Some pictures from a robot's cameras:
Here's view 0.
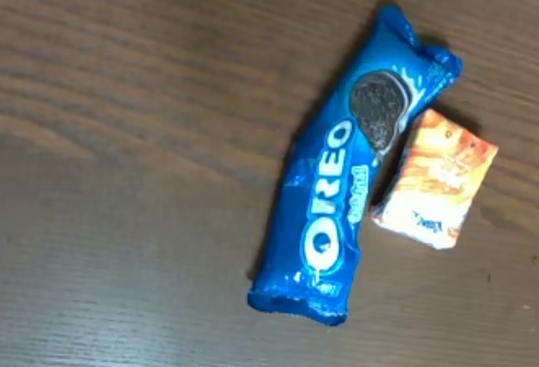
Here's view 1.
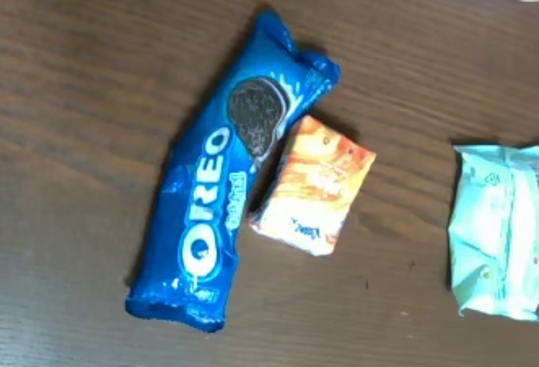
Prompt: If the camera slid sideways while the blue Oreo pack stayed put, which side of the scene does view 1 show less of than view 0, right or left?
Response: left

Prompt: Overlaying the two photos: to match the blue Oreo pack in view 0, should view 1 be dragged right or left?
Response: right

